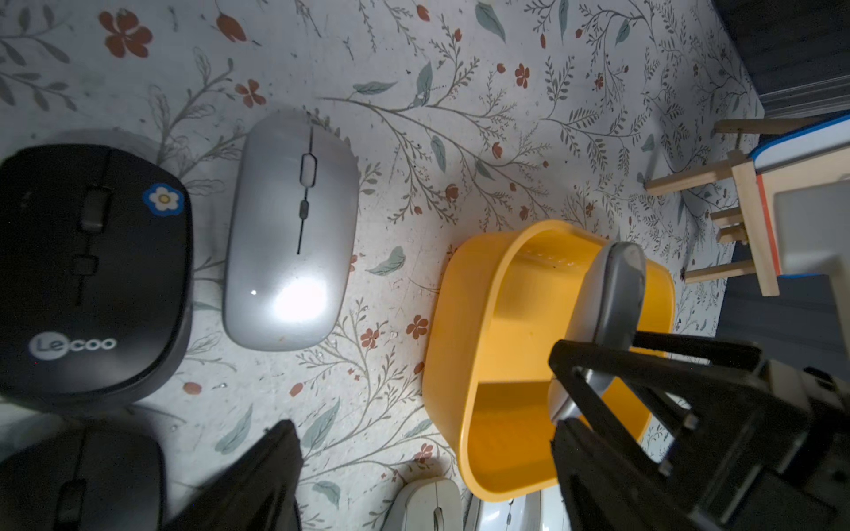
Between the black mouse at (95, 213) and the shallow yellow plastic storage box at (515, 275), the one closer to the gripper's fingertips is the black mouse.
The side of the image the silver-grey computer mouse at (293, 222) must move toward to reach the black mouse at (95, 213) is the left.
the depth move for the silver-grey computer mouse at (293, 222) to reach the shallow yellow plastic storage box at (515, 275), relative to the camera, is farther
